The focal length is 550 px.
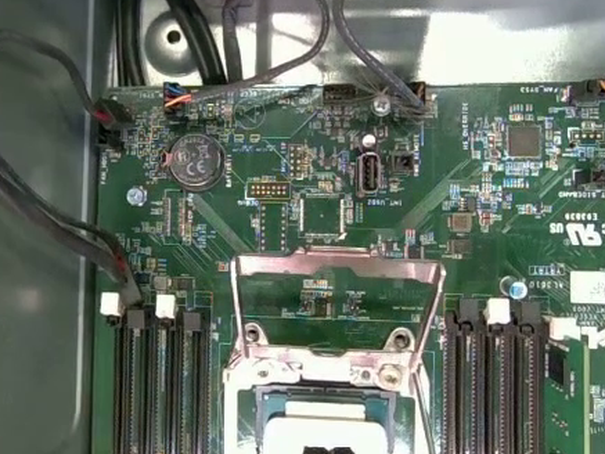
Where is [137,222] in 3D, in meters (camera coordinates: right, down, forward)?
(-0.063, -0.002, 0.204)

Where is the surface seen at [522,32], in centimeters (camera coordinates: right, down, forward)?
(8.5, -7.5, 21.7)

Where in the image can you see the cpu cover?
(337, 262)

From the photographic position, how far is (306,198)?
0.685 feet

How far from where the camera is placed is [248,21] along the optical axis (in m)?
0.213

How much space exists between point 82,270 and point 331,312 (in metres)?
0.096

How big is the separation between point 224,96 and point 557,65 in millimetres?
127

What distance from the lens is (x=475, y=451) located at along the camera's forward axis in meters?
0.218

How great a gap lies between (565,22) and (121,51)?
175mm

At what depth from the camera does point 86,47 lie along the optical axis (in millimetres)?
201

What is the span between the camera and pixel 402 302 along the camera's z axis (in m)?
0.212

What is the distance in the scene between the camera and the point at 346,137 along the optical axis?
0.683ft

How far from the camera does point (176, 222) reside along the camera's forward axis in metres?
0.205

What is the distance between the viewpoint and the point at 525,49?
21.6cm

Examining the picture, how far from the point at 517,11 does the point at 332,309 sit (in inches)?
5.35
